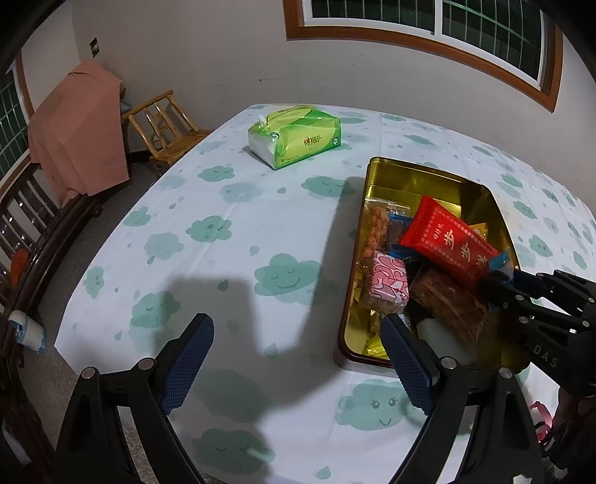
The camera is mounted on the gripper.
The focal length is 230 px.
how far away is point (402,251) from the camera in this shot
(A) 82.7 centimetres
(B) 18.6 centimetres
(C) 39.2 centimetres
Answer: B
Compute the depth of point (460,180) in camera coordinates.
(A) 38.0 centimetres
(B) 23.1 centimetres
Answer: B
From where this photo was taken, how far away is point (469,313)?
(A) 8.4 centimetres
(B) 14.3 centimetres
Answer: B
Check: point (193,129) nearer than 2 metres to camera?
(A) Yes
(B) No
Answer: A
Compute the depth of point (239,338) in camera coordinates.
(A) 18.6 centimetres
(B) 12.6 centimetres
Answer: A
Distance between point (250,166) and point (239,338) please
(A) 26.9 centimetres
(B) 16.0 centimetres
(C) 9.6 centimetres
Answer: A
